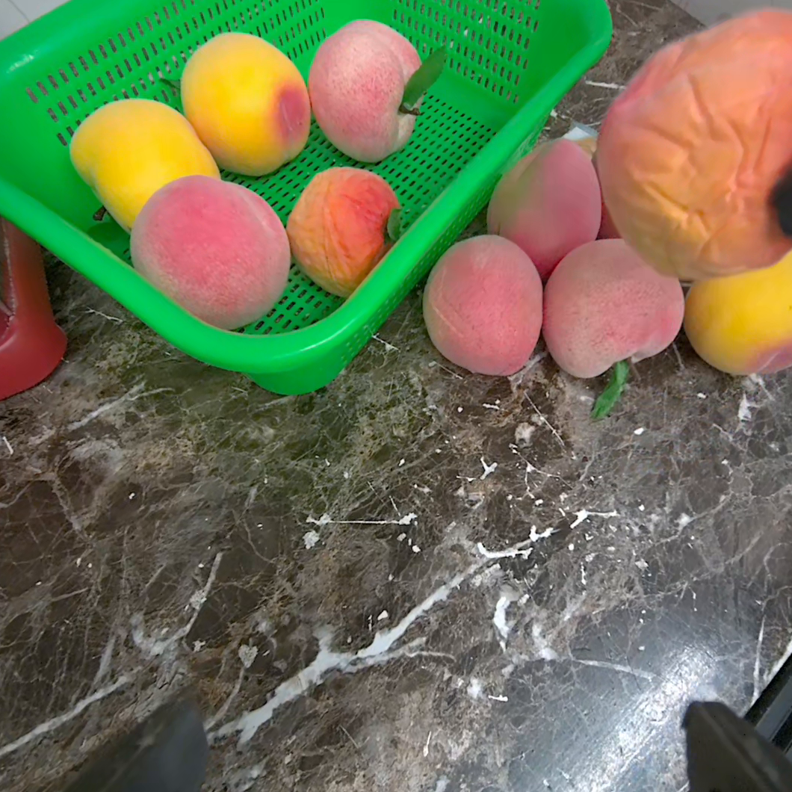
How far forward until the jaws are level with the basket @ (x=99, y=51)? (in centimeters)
roughly 31.4 cm
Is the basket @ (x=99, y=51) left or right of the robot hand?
left
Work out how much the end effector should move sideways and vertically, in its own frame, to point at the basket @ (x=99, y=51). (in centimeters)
21.0 cm left, 14.7 cm up
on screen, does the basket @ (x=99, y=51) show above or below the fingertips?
above
